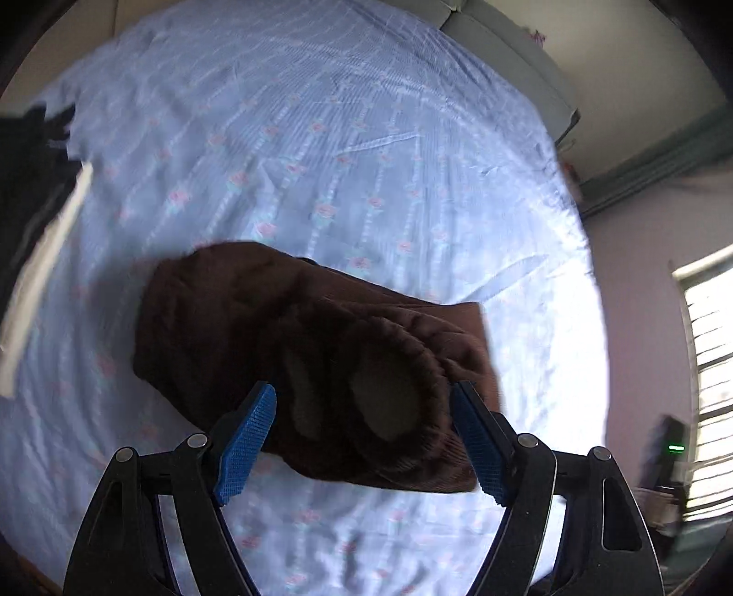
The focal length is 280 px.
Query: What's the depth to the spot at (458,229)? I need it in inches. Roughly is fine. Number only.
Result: 16
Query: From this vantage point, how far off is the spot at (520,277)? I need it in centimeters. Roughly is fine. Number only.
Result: 46
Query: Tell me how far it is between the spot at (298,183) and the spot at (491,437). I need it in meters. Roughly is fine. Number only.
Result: 0.30
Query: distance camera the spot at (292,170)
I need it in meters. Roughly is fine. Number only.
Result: 0.29
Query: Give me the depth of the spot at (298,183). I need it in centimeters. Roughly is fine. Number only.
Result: 29
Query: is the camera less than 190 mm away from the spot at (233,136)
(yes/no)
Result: no
